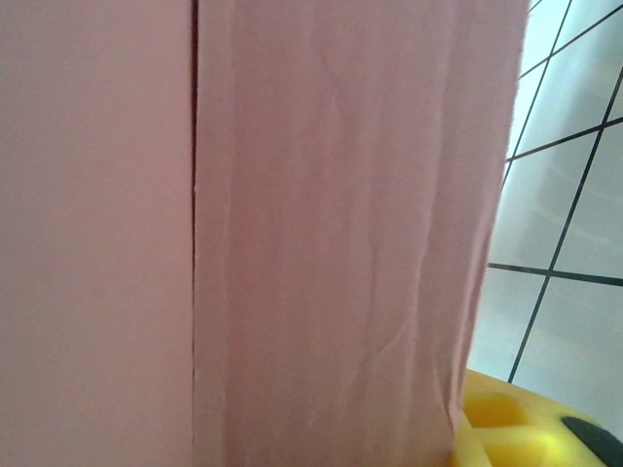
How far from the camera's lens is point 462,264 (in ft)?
0.206

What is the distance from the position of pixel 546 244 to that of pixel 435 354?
233 mm

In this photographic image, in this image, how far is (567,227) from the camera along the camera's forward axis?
0.239 meters

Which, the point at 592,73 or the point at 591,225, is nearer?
the point at 591,225

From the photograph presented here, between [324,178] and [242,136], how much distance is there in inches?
0.53

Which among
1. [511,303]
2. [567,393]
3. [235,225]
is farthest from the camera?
[511,303]

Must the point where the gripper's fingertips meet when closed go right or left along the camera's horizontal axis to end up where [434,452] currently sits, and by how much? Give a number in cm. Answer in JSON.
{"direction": "right", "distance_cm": 1.7}

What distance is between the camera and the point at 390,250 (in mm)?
61

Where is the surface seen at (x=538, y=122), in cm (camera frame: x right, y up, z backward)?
(19.3, 9.6, -32.1)

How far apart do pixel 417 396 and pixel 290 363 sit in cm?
2.1

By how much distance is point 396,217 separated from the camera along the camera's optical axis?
0.198 ft

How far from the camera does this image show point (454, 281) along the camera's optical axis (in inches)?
2.47

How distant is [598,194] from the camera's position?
0.224m

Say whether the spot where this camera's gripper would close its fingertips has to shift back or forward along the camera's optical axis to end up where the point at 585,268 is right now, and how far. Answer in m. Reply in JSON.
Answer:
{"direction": "forward", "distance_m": 0.119}

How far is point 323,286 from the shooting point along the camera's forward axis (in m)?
0.061

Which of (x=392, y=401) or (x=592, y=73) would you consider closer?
(x=392, y=401)

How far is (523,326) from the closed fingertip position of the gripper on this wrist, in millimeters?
204

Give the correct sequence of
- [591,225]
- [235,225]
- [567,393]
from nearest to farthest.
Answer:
[235,225], [567,393], [591,225]

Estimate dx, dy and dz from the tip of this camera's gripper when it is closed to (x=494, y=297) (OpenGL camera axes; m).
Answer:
(0.138, -0.012, -0.194)

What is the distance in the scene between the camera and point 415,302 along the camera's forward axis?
6.2 cm

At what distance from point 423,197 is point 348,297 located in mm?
20

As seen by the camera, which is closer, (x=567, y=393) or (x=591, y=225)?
(x=567, y=393)

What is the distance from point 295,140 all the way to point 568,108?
31.3cm

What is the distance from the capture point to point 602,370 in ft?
0.589

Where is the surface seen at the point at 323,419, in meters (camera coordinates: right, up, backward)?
(0.002, -0.030, -0.063)

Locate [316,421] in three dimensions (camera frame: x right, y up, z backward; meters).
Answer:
(0.001, -0.031, -0.063)
